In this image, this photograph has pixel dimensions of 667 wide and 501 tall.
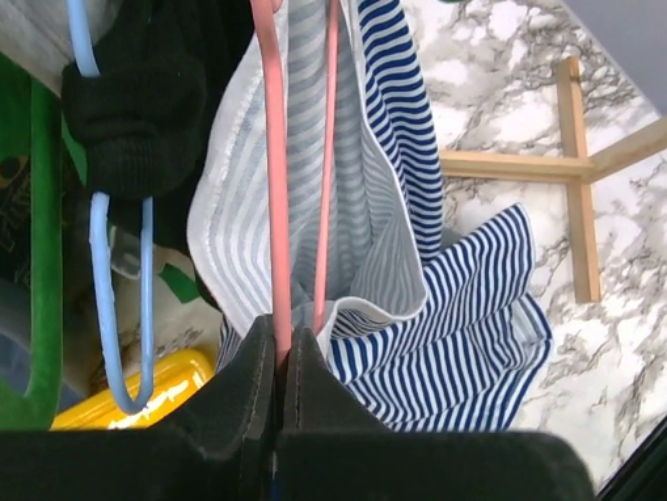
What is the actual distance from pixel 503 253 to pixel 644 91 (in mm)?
365

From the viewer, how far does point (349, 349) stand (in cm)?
41.0

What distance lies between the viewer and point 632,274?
566 mm

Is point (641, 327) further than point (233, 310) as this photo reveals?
Yes

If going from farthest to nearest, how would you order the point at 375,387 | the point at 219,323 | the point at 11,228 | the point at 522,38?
the point at 522,38
the point at 219,323
the point at 375,387
the point at 11,228

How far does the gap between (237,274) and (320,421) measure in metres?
0.108

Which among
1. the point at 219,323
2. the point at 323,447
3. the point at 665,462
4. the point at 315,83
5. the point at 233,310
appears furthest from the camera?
the point at 665,462

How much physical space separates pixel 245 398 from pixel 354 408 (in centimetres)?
1.9

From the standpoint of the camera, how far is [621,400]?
533 millimetres

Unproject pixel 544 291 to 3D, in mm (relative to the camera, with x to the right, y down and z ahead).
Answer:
(220, 43, 542)

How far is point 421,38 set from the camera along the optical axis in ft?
1.891

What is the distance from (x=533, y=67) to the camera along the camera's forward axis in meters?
0.597

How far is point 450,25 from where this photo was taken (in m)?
0.588

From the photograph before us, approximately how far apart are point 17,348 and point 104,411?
90 millimetres

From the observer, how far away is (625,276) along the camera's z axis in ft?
1.850

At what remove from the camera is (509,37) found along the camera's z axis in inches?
23.58

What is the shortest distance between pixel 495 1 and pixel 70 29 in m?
0.590

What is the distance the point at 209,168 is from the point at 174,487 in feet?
0.471

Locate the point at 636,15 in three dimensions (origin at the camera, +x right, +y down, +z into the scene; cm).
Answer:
(35.0, -27.2, 61.4)

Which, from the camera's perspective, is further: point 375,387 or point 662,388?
point 662,388

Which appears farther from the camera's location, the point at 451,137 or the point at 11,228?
the point at 451,137

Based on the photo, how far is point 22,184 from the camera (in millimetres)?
328

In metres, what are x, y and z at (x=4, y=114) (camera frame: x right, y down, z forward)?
(-0.111, -0.046, 0.169)
